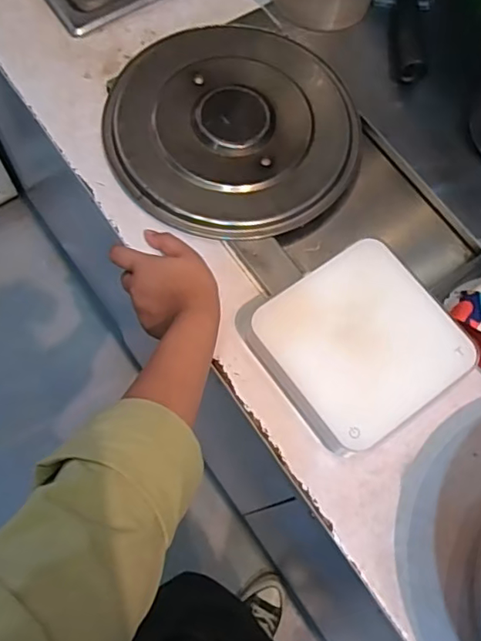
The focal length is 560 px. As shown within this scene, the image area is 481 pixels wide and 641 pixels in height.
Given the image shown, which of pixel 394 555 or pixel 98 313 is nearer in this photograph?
pixel 394 555

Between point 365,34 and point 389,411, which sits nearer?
point 389,411

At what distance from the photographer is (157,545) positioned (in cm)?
33.3

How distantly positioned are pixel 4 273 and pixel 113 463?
54.83 inches

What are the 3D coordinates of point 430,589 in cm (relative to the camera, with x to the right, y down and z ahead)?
(16.1, 22.8, 46.7)

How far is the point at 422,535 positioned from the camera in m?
0.481

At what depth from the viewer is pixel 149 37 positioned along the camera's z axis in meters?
0.662

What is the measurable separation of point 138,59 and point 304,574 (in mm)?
1073

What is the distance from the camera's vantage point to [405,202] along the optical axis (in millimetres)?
606

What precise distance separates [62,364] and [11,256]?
1.161ft

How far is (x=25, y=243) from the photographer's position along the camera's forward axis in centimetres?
158.5

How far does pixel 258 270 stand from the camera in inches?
22.04

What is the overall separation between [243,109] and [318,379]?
0.307m

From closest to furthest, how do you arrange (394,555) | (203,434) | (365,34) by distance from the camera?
(394,555), (365,34), (203,434)

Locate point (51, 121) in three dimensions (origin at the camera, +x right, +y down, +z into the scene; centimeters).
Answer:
(-20.3, -21.2, 60.3)

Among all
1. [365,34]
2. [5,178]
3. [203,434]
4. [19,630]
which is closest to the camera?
[19,630]

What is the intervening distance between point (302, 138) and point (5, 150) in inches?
40.88

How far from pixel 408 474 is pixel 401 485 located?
0.041 feet

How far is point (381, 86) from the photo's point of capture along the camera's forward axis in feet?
2.125

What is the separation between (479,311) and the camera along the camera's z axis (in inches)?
19.80

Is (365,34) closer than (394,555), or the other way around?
(394,555)

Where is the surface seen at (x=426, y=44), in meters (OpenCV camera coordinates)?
(0.208, -0.308, 0.646)

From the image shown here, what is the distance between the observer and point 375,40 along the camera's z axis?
67.6 cm
